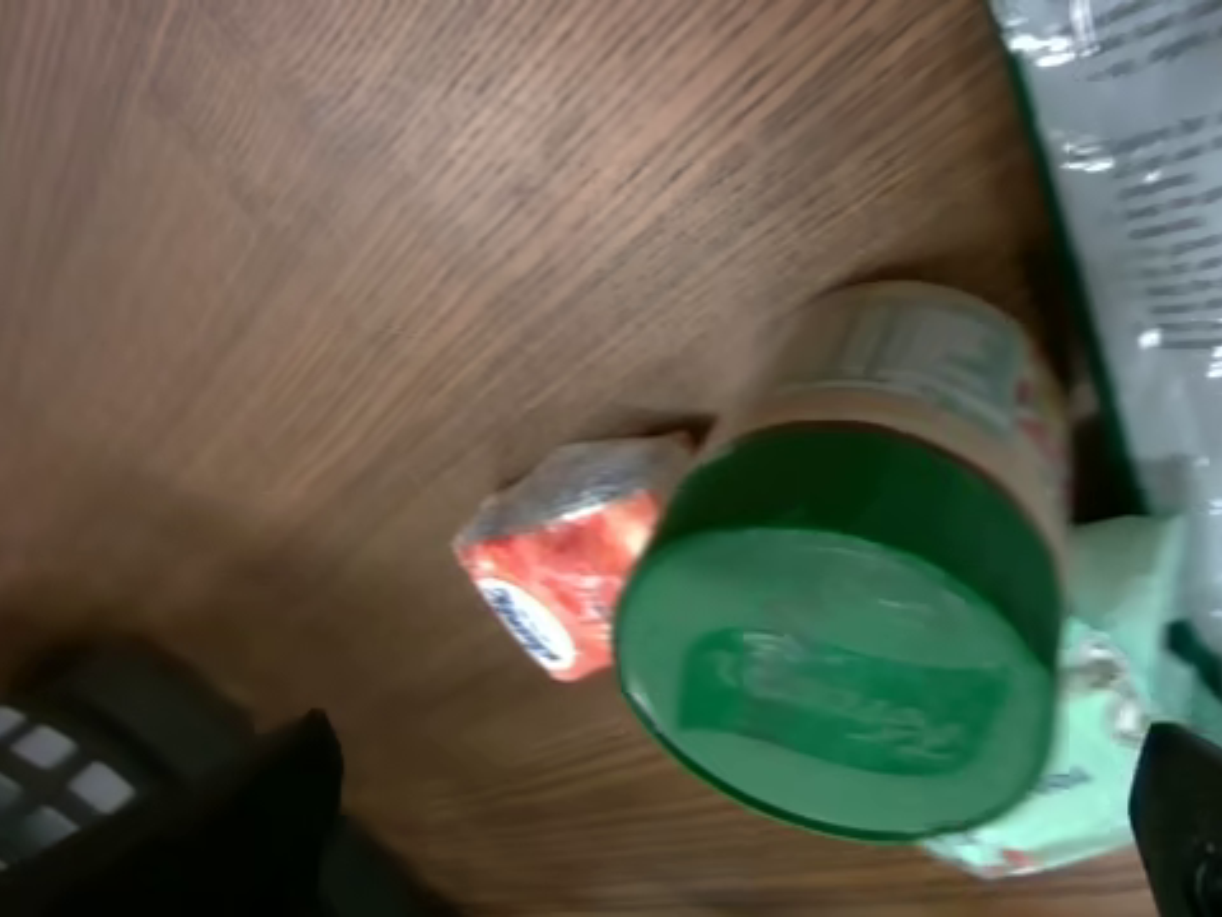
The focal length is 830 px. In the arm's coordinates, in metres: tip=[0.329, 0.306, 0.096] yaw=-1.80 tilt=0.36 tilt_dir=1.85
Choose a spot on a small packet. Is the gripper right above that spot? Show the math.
Small packet: pixel (553, 538)
Where the gripper would land: (787, 626)
Offset right in the picture ~ -0.075 m
Offset up in the picture ~ -0.050 m (measured in the arm's xy plane; from this camera angle, the point appears above the landing spot)
Picture right, in the arm's axes = (cos(yaw), sin(yaw)) = (cos(-1.80), sin(-1.80)) = (-0.227, -0.974)
Picture up, in the arm's axes = (-sin(yaw), cos(yaw)) = (0.974, -0.227)
Move = offset right * picture right + offset up * picture up = -0.075 * (-0.227, -0.974) + (-0.050) * (0.974, -0.227) = (-0.032, 0.084) m
Goal = tip + move = (0.329, 0.306) + (-0.032, 0.084) = (0.297, 0.390) m
Distance to move = sqrt((-0.032)**2 + 0.084**2) = 0.090 m
Lined up (within 0.02 m)? 0.090 >= 0.02, so no
